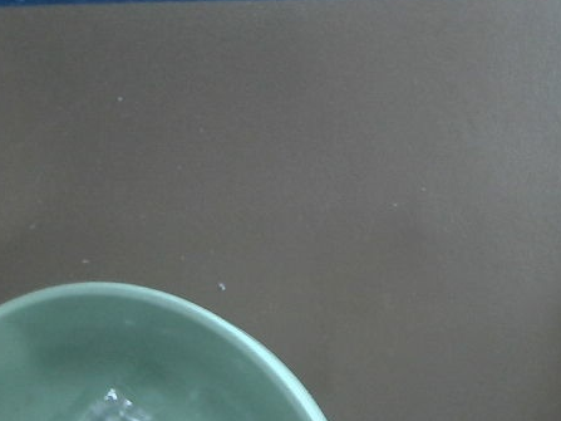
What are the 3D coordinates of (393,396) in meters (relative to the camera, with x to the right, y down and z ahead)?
(0.041, 0.067, 0.206)

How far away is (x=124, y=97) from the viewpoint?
20.2cm

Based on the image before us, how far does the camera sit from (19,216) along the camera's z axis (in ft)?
0.656

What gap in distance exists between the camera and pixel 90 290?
7.50 inches

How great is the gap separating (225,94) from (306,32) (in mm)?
36

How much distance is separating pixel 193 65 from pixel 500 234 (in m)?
0.125

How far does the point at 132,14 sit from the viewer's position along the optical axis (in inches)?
7.96

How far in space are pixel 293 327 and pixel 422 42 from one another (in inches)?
4.41

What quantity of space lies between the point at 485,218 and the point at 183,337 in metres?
0.115

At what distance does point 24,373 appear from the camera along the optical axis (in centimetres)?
19.1

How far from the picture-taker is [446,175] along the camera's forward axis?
208mm

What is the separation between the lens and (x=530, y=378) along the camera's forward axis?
0.686 feet

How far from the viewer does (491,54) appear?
209mm

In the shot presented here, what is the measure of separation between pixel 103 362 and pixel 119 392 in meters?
0.012

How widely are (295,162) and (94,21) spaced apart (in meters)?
0.083

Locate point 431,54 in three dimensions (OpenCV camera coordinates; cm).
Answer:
(5.4, -5.6, 20.8)

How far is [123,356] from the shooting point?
195 millimetres

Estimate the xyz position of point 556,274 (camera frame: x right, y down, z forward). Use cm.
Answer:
(10.2, 2.4, 21.0)
